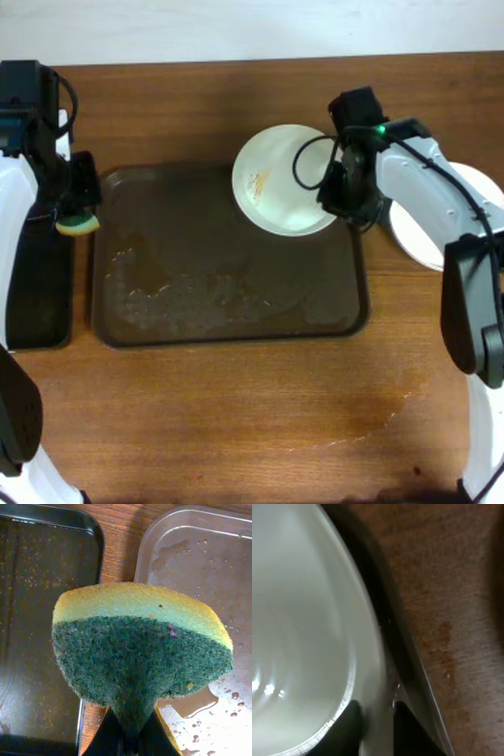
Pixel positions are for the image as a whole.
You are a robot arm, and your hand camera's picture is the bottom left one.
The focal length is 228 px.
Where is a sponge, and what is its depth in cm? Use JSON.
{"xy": [140, 658], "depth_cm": 7.1}
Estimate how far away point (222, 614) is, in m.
0.239
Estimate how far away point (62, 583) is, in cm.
23.0
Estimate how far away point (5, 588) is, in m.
0.231
